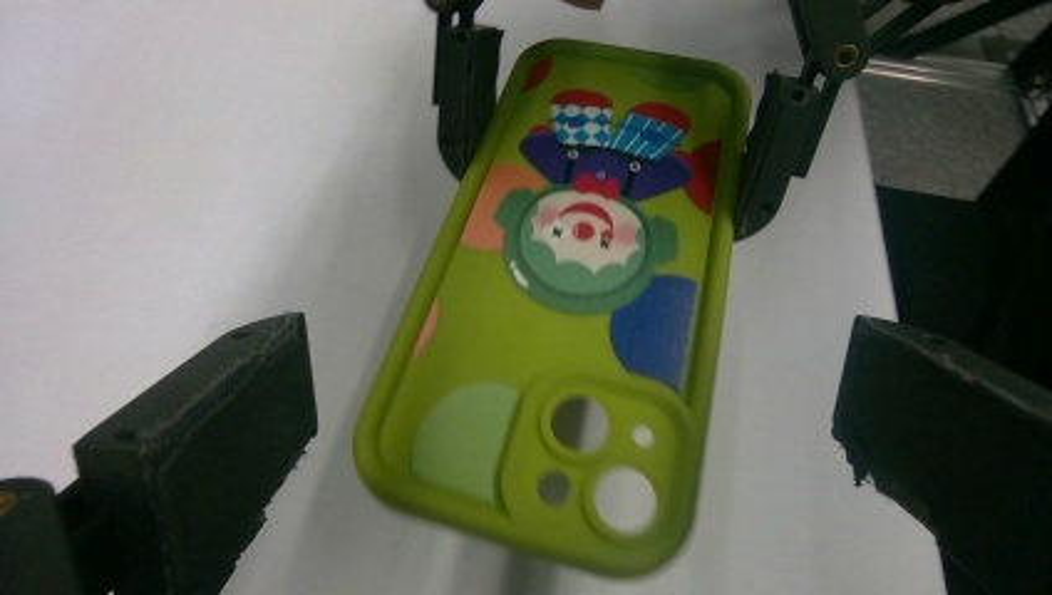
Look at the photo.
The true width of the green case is 75 millimetres.
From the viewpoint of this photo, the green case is 120 millimetres away.
